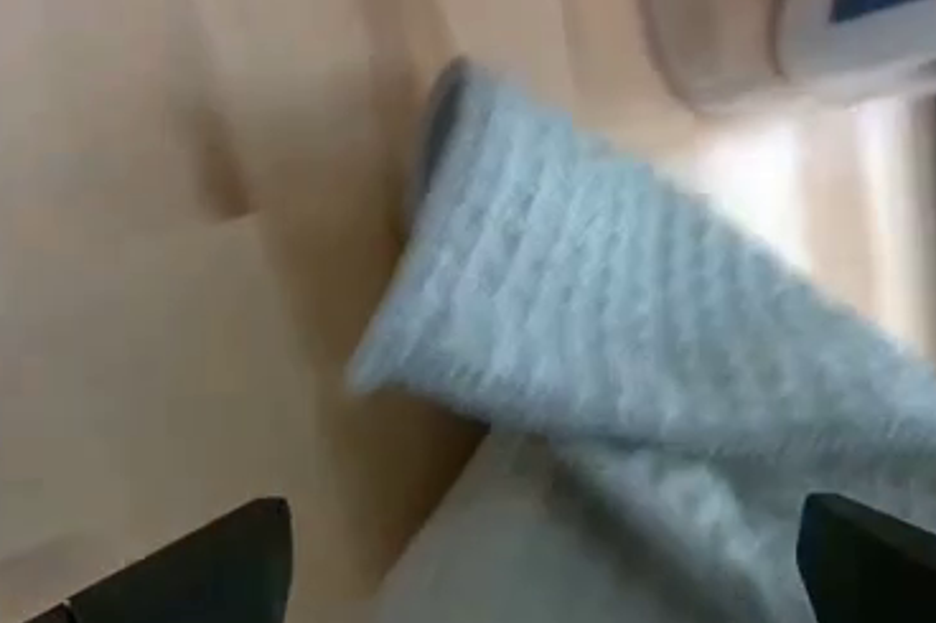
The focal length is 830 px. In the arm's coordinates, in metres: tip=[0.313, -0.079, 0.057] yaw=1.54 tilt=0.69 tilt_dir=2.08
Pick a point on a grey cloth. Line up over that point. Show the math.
Grey cloth: pixel (588, 316)
Going straight down, the gripper lands at: (327, 478)
Error right in the image ≈ 0.024 m
Error up in the image ≈ 0.032 m
Image right, in the arm's axes = (cos(yaw), sin(yaw)) = (cos(1.54), sin(1.54)) = (0.031, 1.000)
Image up, in the arm's axes = (-sin(yaw), cos(yaw)) = (-1.000, 0.031)
Move = error right × image right + error up × image up = 0.024 × (0.031, 1.000) + 0.032 × (-1.000, 0.031) = (-0.031, 0.025) m
Goal = tip + move = (0.313, -0.079) + (-0.031, 0.025) = (0.282, -0.054) m
Length of the move = √((-0.031)² + 0.025²) = 0.040 m
Lined up before moving (within 0.02 m)? 0.040 ≥ 0.02, so no
